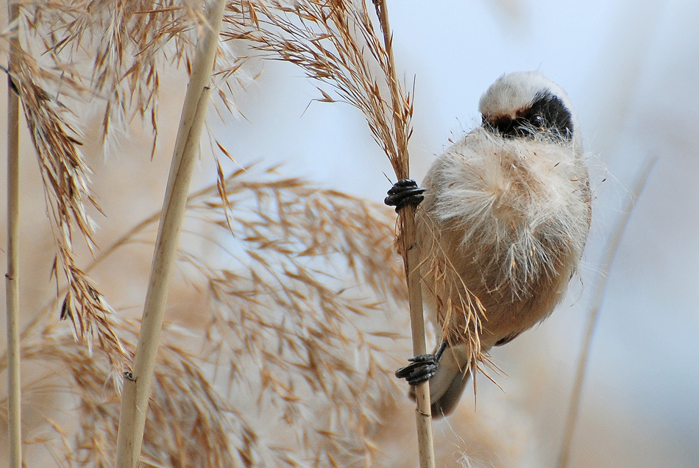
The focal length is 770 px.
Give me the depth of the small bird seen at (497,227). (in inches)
Along the camera's viewing axis, the small bird seen at (497,227) is 7.1 in out.

